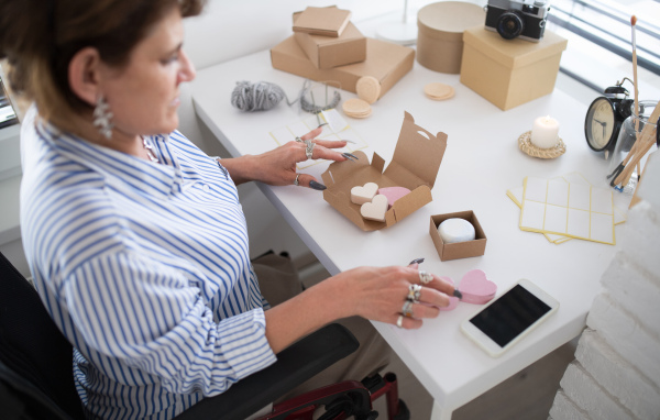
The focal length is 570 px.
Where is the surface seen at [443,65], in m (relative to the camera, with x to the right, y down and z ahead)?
(0.30, -0.38, 1.51)

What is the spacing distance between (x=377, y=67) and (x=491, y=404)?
0.94m

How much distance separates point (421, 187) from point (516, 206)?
202 millimetres

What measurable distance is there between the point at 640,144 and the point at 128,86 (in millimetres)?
915

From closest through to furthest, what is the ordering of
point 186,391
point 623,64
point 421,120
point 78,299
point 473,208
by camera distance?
1. point 78,299
2. point 186,391
3. point 473,208
4. point 421,120
5. point 623,64

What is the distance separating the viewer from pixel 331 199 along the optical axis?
3.59 ft

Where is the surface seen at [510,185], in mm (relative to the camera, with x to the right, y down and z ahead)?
(369, -50, 1160)

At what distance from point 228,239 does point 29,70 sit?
1.27 feet

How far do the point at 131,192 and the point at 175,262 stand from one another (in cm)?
12

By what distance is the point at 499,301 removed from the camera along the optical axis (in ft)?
3.04

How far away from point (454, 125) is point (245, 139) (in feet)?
1.60

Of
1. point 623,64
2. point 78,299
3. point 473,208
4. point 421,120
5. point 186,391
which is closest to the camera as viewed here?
point 78,299

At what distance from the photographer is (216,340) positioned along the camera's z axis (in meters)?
0.88

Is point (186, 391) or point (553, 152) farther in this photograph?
point (553, 152)

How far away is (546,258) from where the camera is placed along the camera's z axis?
3.29ft

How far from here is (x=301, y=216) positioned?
1.12m

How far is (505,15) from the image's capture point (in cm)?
130

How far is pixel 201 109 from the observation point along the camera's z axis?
1.43 meters

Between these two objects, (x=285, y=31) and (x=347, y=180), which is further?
(x=285, y=31)

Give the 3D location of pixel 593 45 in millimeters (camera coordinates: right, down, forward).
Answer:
(774, -483, 1672)

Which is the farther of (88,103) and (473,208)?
(473,208)

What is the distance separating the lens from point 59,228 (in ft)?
2.46

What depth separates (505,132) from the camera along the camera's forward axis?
4.28 ft
